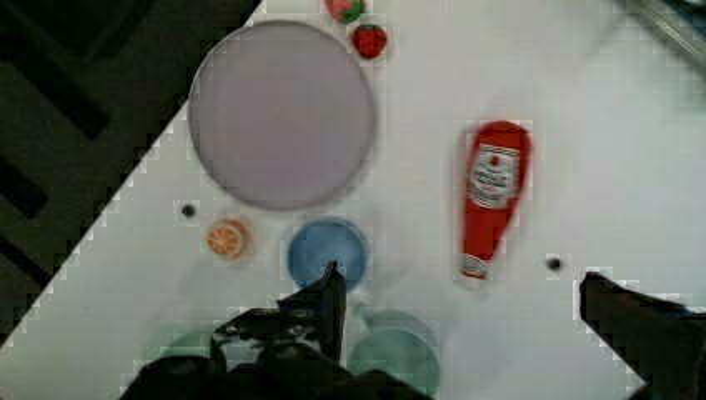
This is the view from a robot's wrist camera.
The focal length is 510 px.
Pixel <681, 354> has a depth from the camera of 12.0 cm.
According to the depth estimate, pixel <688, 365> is 11.7 cm from the camera.
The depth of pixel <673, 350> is 12.3 cm.
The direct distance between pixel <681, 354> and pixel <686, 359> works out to 0.2 cm.
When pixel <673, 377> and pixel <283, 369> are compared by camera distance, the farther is pixel <673, 377>.
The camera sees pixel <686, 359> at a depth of 11.8 cm.
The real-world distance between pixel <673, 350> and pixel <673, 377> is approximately 0.6 cm.
